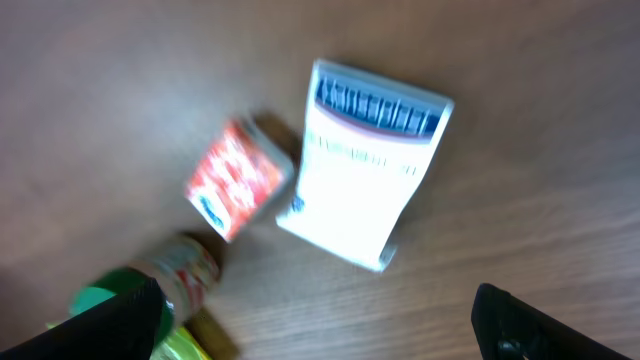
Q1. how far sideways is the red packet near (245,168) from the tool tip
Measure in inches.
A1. 1.9 inches to the left, roughly.

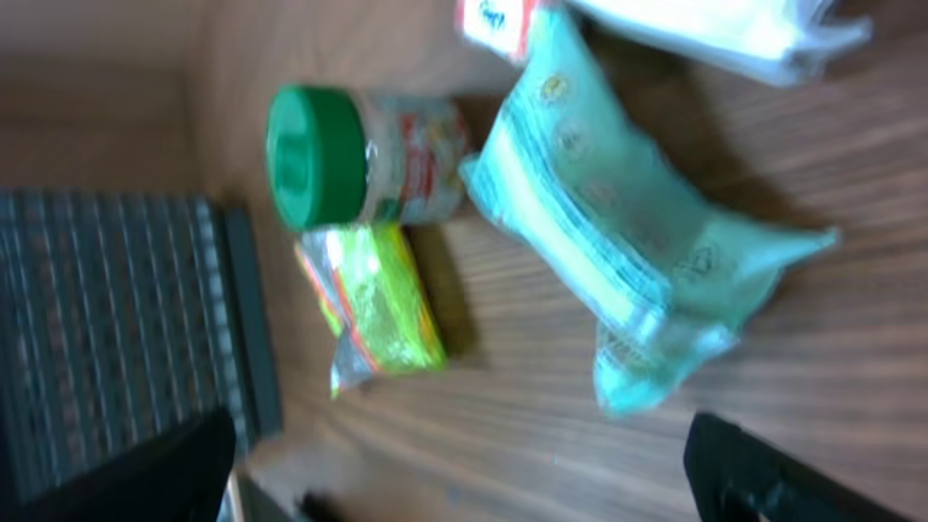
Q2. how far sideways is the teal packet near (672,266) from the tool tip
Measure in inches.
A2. 2.2 inches to the right, roughly.

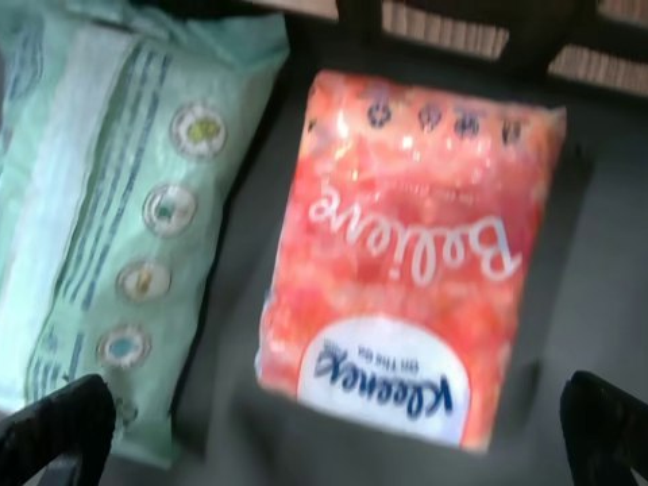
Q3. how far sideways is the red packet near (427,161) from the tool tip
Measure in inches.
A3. 0.7 inches to the right, roughly.

